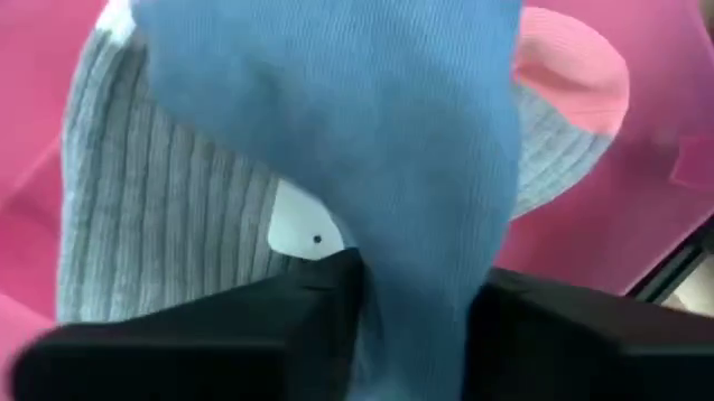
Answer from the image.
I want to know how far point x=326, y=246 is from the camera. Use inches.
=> I'd say 4.4 in.
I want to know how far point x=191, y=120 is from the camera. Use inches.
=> I'd say 3.7 in.
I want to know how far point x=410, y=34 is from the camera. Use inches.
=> I'd say 3.1 in.
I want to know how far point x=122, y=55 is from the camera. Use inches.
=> I'd say 3.5 in.
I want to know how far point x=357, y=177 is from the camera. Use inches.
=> I'd say 3.5 in.
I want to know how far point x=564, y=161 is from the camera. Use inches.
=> I'd say 5.7 in.
